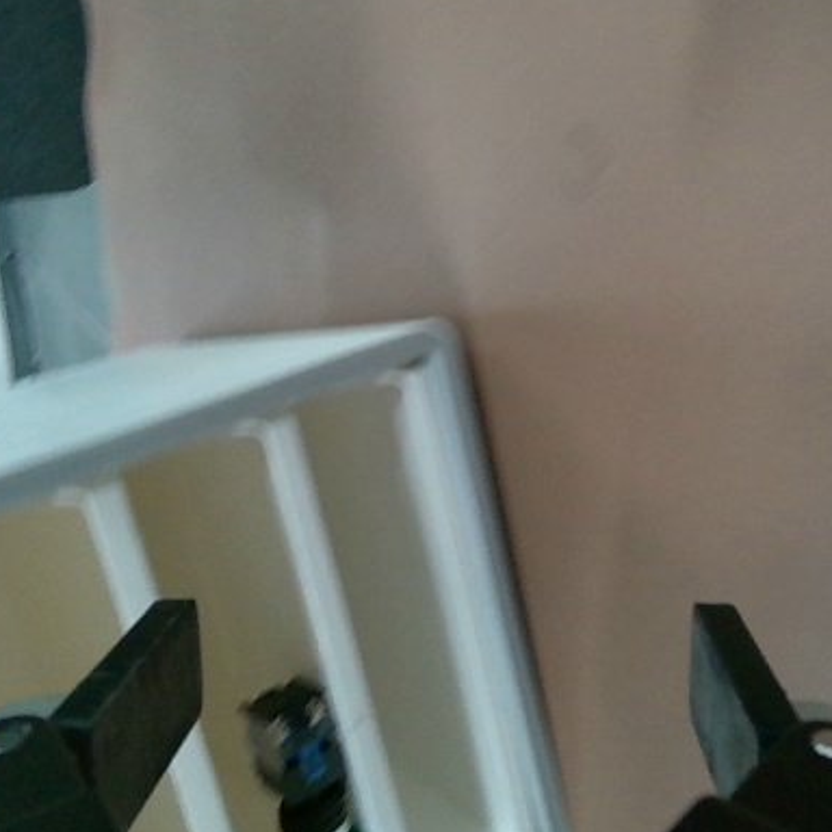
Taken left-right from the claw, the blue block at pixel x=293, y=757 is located 8.0 cm left.
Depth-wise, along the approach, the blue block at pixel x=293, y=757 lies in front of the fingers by 19.0 cm.
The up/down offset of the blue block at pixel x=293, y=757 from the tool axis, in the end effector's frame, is 14.1 cm down.
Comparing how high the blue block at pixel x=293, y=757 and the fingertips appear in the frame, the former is lower.
